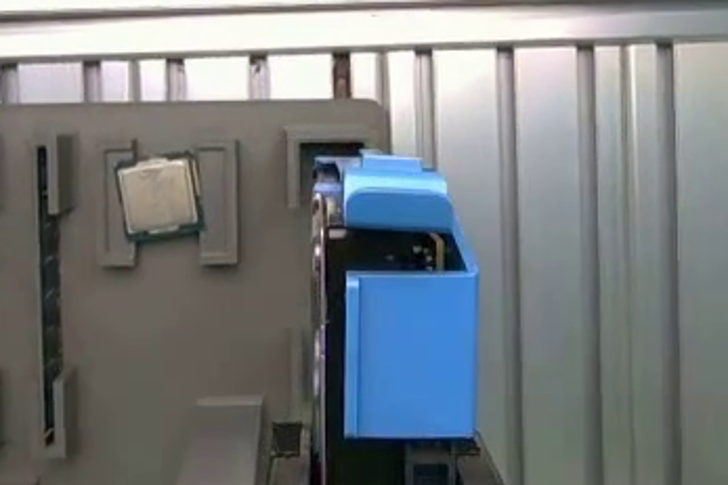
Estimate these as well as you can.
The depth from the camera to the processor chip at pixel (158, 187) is 379 mm.
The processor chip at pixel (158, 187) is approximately 35 mm in width.
